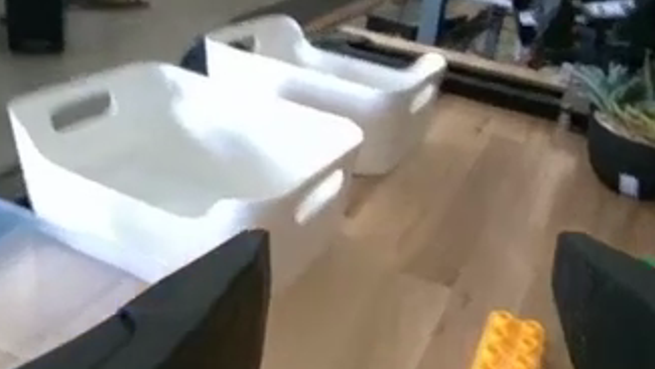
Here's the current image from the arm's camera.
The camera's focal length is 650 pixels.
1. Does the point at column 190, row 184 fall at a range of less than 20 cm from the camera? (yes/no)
No.
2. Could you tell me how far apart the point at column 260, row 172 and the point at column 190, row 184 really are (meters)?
0.05 m.
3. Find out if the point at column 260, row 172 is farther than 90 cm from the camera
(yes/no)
No.
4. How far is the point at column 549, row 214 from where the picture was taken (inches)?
21 in.
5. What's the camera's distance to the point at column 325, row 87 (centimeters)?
52 cm.
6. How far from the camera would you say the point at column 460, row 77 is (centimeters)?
77 cm.
